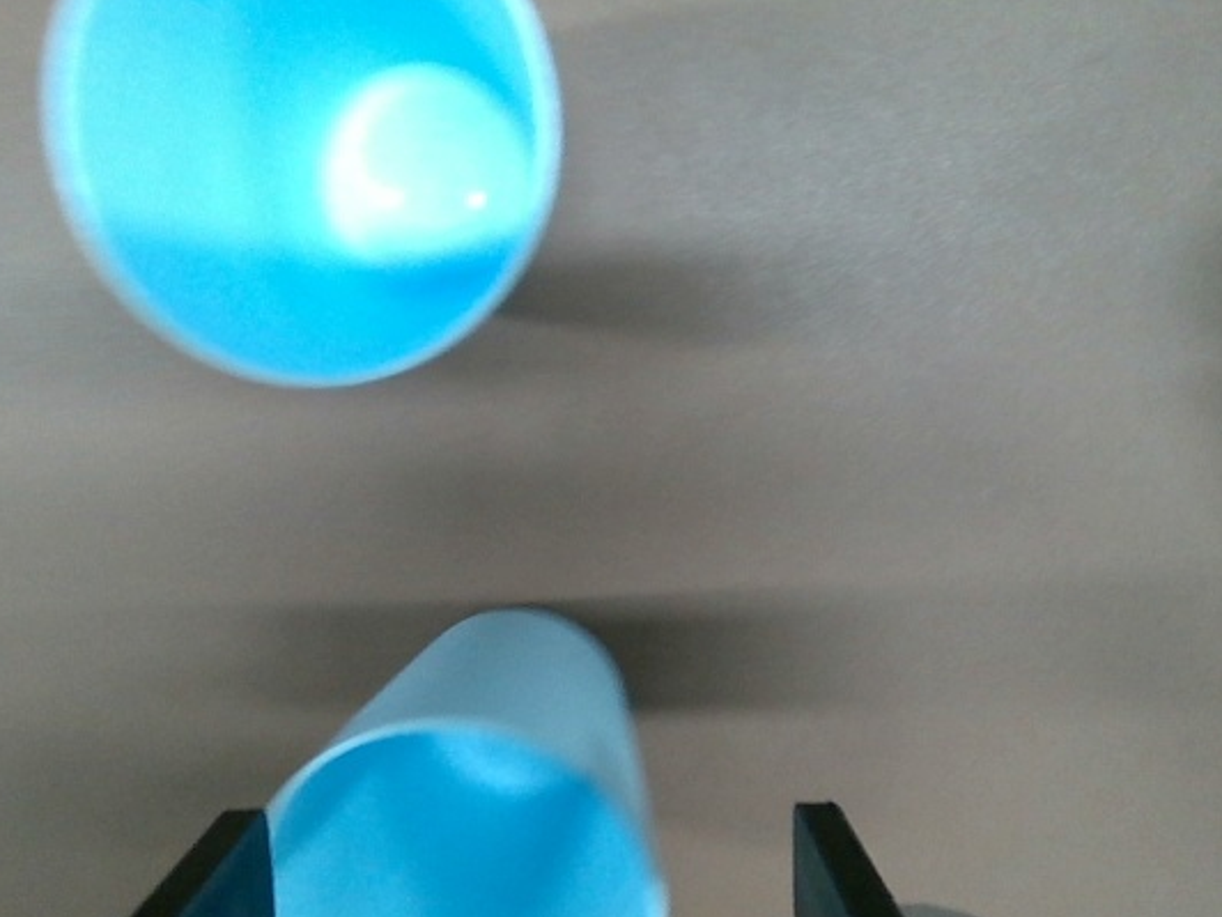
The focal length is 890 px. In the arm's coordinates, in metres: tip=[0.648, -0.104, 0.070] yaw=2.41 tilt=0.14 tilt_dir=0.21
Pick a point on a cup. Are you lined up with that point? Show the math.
Cup: pixel (474, 890)
Going straight down, the gripper lands at: (574, 652)
Gap right in the picture ≈ -0.022 m
Gap up in the picture ≈ -0.046 m
Picture right, in the arm's axes = (cos(yaw), sin(yaw)) = (cos(2.41), sin(2.41)) = (-0.744, 0.668)
Picture up, in the arm's axes = (-sin(yaw), cos(yaw)) = (-0.668, -0.744)
Move = gap right * picture right + gap up * picture up = -0.022 * (-0.744, 0.668) + (-0.046) * (-0.668, -0.744) = (0.047, 0.020) m
Target = tip + move = (0.648, -0.104) + (0.047, 0.020) = (0.695, -0.084) m
Length of the move = sqrt(0.047^2 + 0.020^2) = 0.051 m
Lined up (within 0.02 m)? 0.051 >= 0.02, so no
